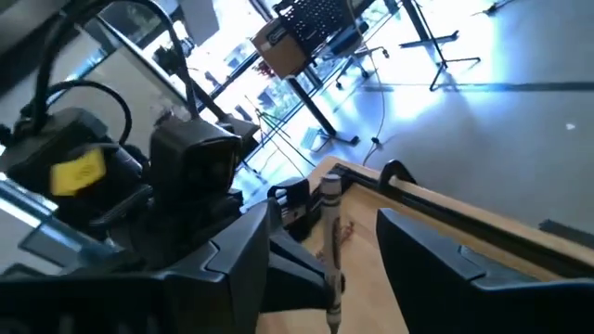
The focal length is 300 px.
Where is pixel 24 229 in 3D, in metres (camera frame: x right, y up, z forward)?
(-2.597, -0.584, 2.793)

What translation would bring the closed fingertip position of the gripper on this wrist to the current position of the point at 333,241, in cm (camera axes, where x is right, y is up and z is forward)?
(0.5, -1.7, 3.7)

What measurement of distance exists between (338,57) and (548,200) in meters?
2.533

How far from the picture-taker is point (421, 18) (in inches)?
109.39

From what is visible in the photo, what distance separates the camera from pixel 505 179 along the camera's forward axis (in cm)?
143.8

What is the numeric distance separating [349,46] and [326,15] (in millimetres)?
1194

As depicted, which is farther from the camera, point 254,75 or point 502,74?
point 254,75

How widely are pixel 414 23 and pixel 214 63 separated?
6.927ft

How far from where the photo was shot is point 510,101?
1766mm

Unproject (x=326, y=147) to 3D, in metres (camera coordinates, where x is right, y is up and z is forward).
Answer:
(0.221, 0.178, 2.808)

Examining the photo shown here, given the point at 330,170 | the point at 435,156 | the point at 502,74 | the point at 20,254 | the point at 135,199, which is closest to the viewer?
the point at 135,199

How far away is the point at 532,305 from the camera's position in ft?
0.148

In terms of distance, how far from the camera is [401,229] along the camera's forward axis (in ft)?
0.284

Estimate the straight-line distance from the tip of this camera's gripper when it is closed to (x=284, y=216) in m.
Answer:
0.144

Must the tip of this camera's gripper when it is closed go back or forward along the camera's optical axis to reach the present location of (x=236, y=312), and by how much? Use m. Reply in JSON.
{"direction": "back", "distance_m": 0.041}

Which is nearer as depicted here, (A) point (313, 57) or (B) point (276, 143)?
(A) point (313, 57)

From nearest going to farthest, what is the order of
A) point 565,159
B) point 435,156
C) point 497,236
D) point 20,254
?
1. point 497,236
2. point 565,159
3. point 435,156
4. point 20,254

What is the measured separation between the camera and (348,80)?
3.622m

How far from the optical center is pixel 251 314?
8.0cm

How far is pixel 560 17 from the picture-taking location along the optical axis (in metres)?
2.002

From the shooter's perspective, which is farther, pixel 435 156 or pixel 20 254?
pixel 20 254

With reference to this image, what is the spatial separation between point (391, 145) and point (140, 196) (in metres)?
2.146

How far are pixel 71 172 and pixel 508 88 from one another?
2.231 m

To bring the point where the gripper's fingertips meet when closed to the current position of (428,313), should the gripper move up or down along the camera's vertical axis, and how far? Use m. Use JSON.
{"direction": "down", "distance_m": 0.017}

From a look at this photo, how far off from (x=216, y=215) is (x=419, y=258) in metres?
0.154

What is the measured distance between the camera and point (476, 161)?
1.619 meters

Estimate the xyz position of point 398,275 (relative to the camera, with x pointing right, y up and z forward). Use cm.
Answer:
(2.8, -3.2, 8.9)
